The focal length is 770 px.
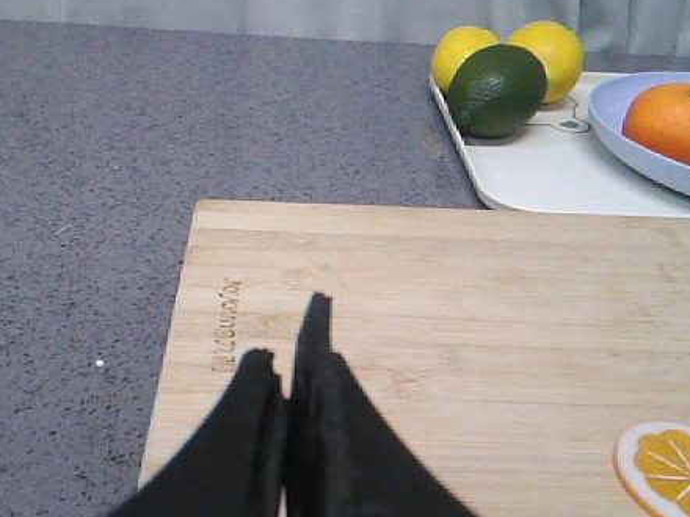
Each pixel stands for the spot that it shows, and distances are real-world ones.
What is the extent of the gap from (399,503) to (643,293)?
0.363 meters

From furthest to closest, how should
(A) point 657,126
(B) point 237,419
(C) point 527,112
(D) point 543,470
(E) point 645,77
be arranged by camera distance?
(E) point 645,77, (C) point 527,112, (A) point 657,126, (D) point 543,470, (B) point 237,419

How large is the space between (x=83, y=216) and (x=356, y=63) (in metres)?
0.363

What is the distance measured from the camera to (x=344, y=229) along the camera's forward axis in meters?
0.438

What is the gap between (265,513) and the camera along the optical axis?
85 mm

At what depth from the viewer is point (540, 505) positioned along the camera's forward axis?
287mm

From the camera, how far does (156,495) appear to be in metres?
0.076

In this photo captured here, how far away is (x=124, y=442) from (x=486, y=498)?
14.4 cm

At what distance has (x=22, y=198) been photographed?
0.469m

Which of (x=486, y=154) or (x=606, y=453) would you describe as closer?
(x=606, y=453)

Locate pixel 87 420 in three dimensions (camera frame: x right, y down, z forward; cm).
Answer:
(-10.8, 6.8, 32.1)

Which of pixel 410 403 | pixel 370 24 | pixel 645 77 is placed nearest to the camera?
pixel 410 403

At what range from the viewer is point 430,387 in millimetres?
333

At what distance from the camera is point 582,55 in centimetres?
64.4

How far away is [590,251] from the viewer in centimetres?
43.9

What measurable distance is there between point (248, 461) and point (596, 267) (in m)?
0.373

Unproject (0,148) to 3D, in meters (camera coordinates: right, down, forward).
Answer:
(-0.240, -0.077, 0.525)

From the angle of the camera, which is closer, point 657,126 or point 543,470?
point 543,470

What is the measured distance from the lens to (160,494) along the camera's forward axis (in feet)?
0.250

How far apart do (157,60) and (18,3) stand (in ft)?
0.586

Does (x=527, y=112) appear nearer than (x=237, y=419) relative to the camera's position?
No

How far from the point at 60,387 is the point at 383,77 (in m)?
0.462

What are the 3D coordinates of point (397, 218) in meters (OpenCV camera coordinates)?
(0.031, -0.024, 0.453)
